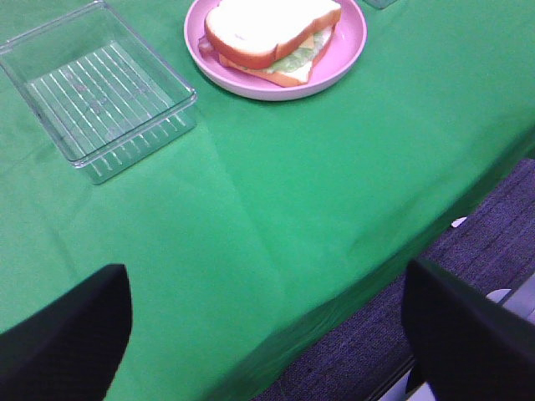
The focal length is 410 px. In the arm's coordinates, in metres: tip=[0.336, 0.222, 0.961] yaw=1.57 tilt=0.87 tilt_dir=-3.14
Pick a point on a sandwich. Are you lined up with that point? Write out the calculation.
Sandwich: at (273, 38)
Where the gripper would land if lowered straight down: (258, 372)
Error right in the picture ≈ 0.011 m
Error up in the picture ≈ 0.314 m
Picture right, in the arm's axes = (cos(yaw), sin(yaw)) = (cos(1.57), sin(1.57)) = (0.001, 1.000)
Picture up, in the arm's axes = (-sin(yaw), cos(yaw)) = (-1.000, 0.001)
Move = error right × picture right + error up × picture up = 0.011 × (0.001, 1.000) + 0.314 × (-1.000, 0.001) = (-0.314, 0.011) m
Goal = tip + move = (0.336, 0.222) + (-0.314, 0.011) = (0.022, 0.233) m
Distance to move = √((-0.314)² + 0.011²) = 0.314 m
Lined up (within 0.02 m)? 0.314 ≥ 0.02, so no
